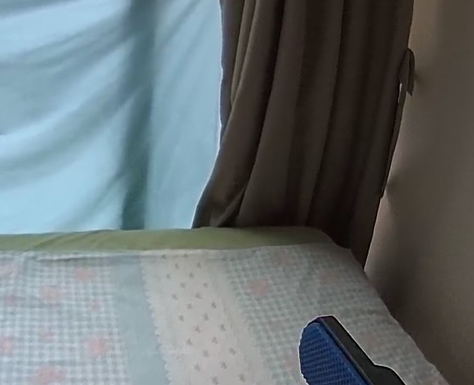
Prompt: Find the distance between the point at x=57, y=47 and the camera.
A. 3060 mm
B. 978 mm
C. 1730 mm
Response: B

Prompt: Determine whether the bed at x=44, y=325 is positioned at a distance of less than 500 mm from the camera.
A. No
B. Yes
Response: A

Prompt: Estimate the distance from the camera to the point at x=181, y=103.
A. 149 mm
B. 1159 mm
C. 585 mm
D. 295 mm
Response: B

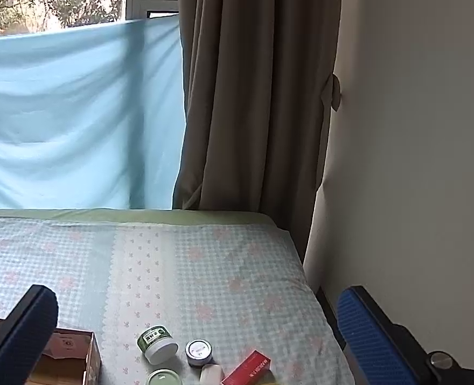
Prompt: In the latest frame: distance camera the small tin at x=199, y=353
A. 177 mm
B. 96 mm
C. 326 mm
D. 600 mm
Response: D

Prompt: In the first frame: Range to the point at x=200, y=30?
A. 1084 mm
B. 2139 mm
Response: A

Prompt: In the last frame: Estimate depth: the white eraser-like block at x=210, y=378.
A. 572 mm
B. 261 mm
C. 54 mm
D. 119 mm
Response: A

